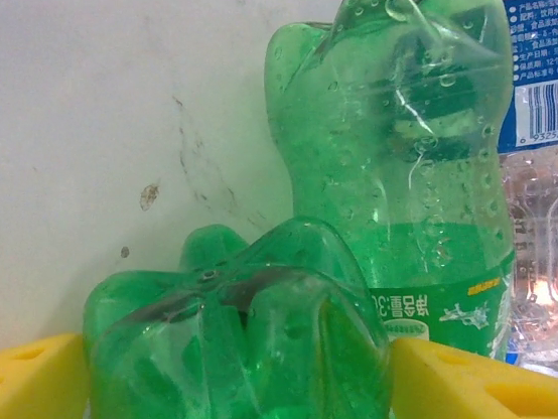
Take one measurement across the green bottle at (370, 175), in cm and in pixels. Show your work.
Actual span ≈ 5.1 cm
Edge pixels: (292, 176), (500, 175)
Span in the image = sqrt((500 - 292)^2 + (176 - 175)^2) = 208 px
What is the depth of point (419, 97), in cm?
8.8
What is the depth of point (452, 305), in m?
0.091
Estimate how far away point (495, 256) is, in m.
0.093
